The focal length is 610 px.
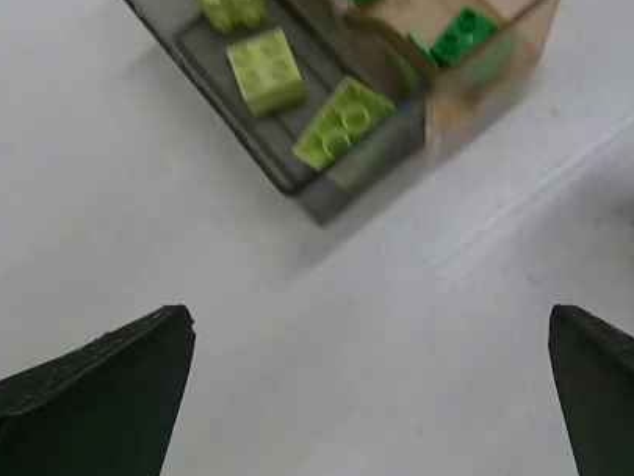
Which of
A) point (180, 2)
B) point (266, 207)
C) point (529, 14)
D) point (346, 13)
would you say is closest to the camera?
point (529, 14)

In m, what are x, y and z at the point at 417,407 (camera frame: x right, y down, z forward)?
(0.047, 0.080, 0.283)

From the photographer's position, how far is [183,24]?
36.2cm

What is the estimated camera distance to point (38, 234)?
0.348 metres

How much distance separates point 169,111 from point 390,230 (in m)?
0.142

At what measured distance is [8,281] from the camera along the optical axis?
0.344 metres

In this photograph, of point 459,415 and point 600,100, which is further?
point 600,100

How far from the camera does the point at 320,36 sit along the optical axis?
0.343 m

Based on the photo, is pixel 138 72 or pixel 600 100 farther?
pixel 138 72

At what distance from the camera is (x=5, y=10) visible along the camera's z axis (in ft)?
1.294

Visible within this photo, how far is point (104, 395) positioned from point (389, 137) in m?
0.188

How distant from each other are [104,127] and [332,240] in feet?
0.485

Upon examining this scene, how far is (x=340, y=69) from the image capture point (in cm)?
33.7

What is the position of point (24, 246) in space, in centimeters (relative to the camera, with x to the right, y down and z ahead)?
(-15.6, 0.5, 34.8)

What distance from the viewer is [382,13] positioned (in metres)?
0.341

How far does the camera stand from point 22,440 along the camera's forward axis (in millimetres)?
90

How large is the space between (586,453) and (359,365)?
0.181 meters

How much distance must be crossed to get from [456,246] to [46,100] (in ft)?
0.815

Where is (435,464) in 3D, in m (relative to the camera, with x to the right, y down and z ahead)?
(0.055, 0.104, 0.274)

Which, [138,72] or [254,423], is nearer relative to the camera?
[254,423]

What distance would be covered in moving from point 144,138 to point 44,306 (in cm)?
10.3

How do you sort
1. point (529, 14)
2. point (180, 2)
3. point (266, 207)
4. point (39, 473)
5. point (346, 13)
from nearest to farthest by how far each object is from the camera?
point (39, 473) → point (529, 14) → point (346, 13) → point (266, 207) → point (180, 2)

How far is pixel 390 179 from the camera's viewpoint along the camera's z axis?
1.036ft
